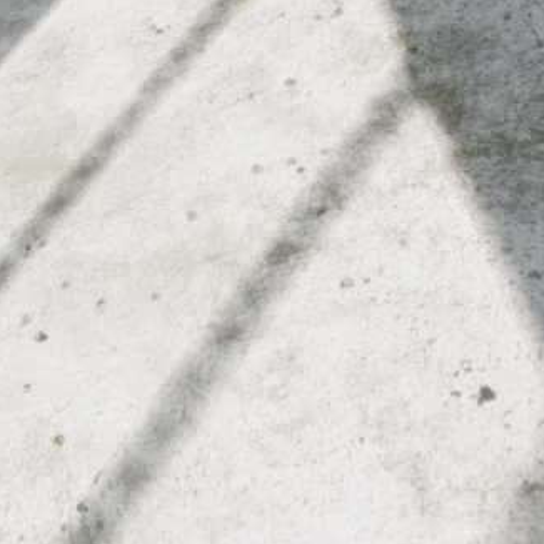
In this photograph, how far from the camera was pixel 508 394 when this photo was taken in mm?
828

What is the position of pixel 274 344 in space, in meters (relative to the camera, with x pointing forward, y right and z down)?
(0.93, 0.00, 0.12)

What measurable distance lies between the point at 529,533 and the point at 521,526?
12 millimetres

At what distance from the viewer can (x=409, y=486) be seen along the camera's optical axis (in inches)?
31.8

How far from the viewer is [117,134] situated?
1.19 m

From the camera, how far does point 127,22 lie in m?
1.33

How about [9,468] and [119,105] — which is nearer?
[9,468]

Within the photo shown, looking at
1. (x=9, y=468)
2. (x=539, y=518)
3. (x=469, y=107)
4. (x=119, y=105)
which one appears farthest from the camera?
(x=119, y=105)

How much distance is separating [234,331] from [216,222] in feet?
0.74

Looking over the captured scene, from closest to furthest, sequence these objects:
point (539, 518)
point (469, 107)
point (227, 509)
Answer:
point (539, 518) → point (227, 509) → point (469, 107)

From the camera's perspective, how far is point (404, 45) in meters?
1.11

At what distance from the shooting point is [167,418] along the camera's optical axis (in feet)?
3.01

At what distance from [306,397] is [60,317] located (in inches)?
20.0

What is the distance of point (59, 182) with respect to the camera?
3.84 ft

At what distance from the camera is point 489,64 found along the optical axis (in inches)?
41.4

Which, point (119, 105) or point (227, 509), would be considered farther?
point (119, 105)

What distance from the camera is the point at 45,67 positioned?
4.38 feet

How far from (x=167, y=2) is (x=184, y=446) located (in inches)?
42.8

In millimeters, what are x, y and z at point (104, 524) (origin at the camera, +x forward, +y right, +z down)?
(873, -273, 404)

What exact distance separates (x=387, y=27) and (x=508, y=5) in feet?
0.78

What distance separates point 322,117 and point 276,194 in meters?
0.20

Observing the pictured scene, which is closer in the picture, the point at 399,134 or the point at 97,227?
the point at 399,134

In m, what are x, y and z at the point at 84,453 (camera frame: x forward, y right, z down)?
(0.92, -0.33, 0.31)
